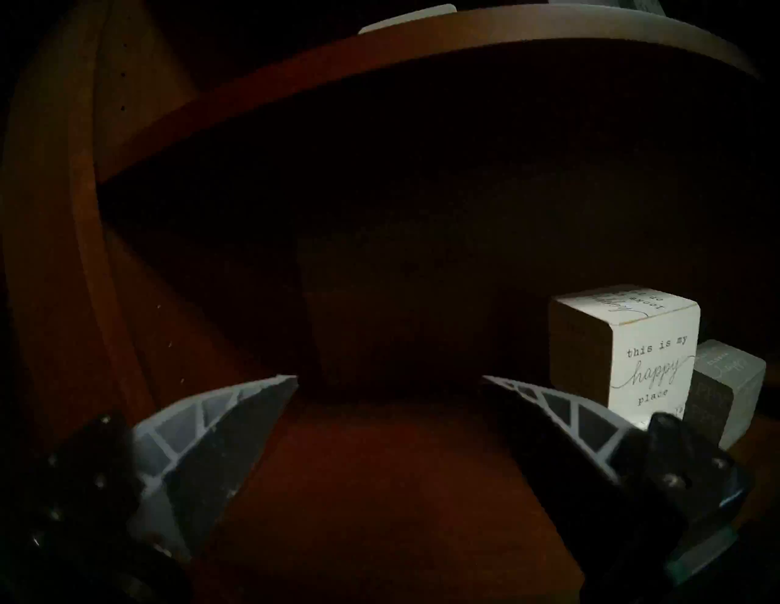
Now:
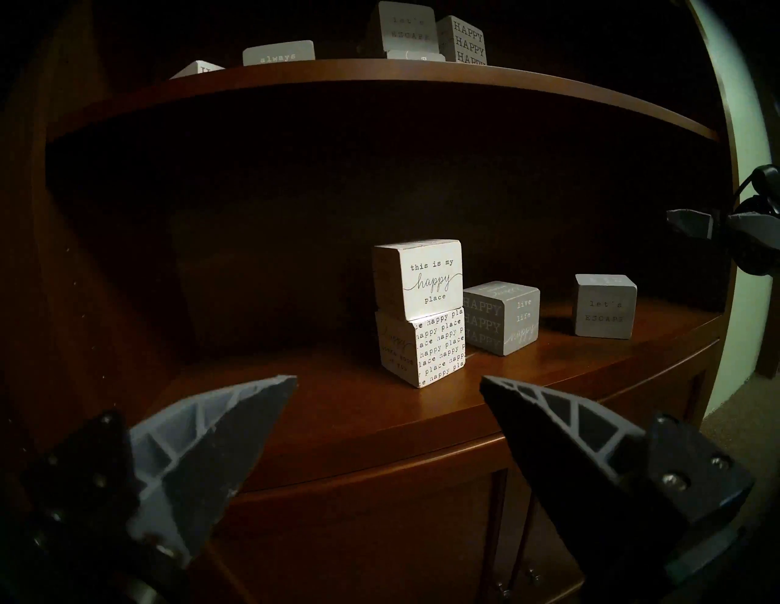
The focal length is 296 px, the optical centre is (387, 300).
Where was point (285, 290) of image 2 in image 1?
[419, 328]
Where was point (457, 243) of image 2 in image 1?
[695, 307]
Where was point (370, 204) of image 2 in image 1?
[532, 220]
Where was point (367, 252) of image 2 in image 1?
[526, 283]
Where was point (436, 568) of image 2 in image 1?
out of view
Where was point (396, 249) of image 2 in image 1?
[607, 322]
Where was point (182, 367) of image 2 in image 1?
[305, 408]
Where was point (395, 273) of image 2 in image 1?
[594, 356]
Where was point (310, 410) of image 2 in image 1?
[445, 527]
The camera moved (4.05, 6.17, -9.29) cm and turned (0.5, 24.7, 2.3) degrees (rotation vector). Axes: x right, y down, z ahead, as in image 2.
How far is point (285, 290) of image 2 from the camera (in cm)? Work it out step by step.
In image 1: (419, 328)
Lens distortion: small
With the camera's turn undone = (419, 328) rotated by (-0.5, -24.7, -2.3) degrees = (289, 333)
Shift in y = 333 - 290 = 43 px
Pixels from centre = 333 - 300 = 33 px
Depth = (focal length * move down - pixels from centre * move ahead) / shift = (296 * 6.17 - 33 * (-9.29)) / 43 = (1826.32 - (-306.57)) / 43 = 2132.89 / 43 = 49.6 cm
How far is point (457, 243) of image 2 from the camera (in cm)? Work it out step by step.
In image 1: (695, 307)
Lens distortion: too large to triangulate
Depth: about 31.6 cm
